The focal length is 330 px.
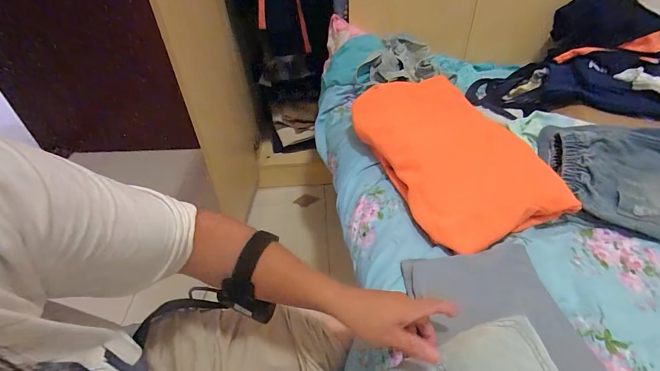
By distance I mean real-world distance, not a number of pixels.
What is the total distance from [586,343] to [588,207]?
0.24m

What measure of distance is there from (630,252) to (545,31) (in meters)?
1.03

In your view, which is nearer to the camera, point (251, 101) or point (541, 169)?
point (541, 169)

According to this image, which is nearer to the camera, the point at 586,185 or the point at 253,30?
the point at 586,185

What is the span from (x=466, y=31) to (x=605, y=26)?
51.3 centimetres

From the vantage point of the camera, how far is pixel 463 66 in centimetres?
98.9

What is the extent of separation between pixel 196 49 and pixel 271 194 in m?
0.58

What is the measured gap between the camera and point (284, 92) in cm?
136.6

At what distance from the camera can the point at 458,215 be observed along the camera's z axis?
1.606ft

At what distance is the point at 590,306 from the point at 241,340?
1.525 feet

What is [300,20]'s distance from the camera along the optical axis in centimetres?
104.9

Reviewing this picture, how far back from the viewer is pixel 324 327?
446 mm

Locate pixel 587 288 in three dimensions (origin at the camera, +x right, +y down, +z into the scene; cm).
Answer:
(36.4, 14.5, 45.6)

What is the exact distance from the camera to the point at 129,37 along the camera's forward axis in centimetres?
67.8

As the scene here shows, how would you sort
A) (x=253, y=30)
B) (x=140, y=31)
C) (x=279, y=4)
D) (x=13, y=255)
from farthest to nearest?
(x=253, y=30), (x=279, y=4), (x=140, y=31), (x=13, y=255)

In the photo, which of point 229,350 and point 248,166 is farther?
point 248,166

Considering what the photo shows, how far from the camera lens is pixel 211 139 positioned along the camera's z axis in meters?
1.33

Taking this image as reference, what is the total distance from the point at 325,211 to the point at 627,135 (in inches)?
35.95

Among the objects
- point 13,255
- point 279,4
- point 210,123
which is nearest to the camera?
point 13,255

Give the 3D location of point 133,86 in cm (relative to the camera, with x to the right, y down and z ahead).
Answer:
(-44.3, -22.2, 77.6)

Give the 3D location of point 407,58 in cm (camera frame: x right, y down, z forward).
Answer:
(23.5, -38.0, 100.1)

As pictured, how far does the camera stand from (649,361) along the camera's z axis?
38.4cm

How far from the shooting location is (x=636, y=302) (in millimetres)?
441
